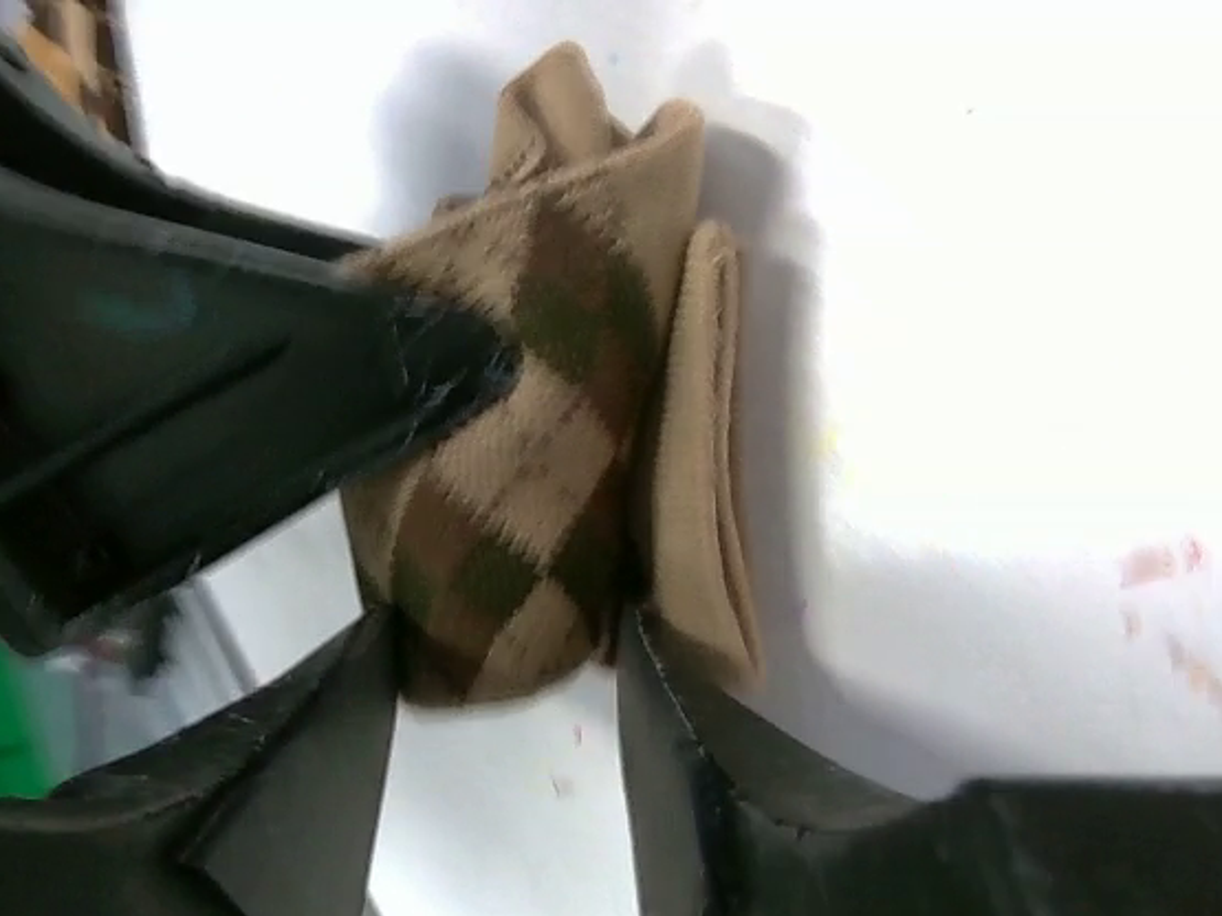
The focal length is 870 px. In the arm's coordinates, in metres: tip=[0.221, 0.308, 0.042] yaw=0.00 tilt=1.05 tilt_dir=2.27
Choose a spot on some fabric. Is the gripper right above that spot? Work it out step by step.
Fabric: pixel (503, 544)
Where the gripper would land: (506, 631)
Offset right in the picture ~ 0.003 m
Offset up in the picture ~ 0.016 m
Picture right, in the arm's axes = (cos(yaw), sin(yaw)) = (cos(0.00), sin(0.00)) = (1.000, 0.000)
Picture up, in the arm's axes = (-sin(yaw), cos(yaw)) = (0.000, 1.000)
Move = offset right * picture right + offset up * picture up = 0.003 * (1.000, 0.000) + 0.016 * (0.000, 1.000) = (0.003, 0.016) m
Target = tip + move = (0.221, 0.308) + (0.003, 0.016) = (0.224, 0.324) m
Length of the move = sqrt(0.003**2 + 0.016**2) = 0.016 m
Lined up (within 0.02 m)? 0.016 < 0.02, so yes
